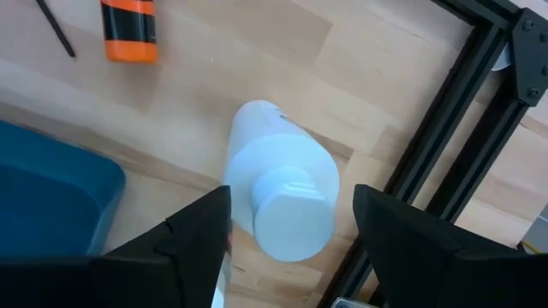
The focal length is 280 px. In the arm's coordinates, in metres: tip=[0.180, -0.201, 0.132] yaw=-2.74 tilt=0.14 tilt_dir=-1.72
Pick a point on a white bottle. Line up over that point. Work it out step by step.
White bottle: at (282, 180)
Spot straight below the gripper: (299, 198)
Error right in the image ≈ -0.008 m
Error up in the image ≈ 0.010 m
Image right, in the arm's axes = (cos(yaw), sin(yaw)) = (cos(-2.74), sin(-2.74)) = (-0.920, -0.391)
Image up, in the arm's axes = (-sin(yaw), cos(yaw)) = (0.391, -0.920)
Move = error right × image right + error up × image up = -0.008 × (-0.920, -0.391) + 0.010 × (0.391, -0.920) = (0.011, -0.006) m
Target = tip + move = (0.180, -0.201) + (0.011, -0.006) = (0.191, -0.207) m
Length of the move = √(0.011² + (-0.006)²) = 0.013 m
Lined up before moving (within 0.02 m)? 0.013 < 0.02, so yes
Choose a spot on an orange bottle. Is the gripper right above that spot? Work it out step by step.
Orange bottle: at (128, 14)
Spot straight below the gripper: (299, 198)
Error right in the image ≈ -0.099 m
Error up in the image ≈ 0.089 m
Image right, in the arm's axes = (cos(yaw), sin(yaw)) = (cos(-2.74), sin(-2.74)) = (-0.920, -0.391)
Image up, in the arm's axes = (-sin(yaw), cos(yaw)) = (0.391, -0.920)
Move = error right × image right + error up × image up = -0.099 × (-0.920, -0.391) + 0.089 × (0.391, -0.920) = (0.126, -0.043) m
Target = tip + move = (0.180, -0.201) + (0.126, -0.043) = (0.306, -0.244) m
Length of the move = √(0.126² + (-0.043)²) = 0.133 m
Lined up (within 0.02 m)? 0.133 ≥ 0.02, so no
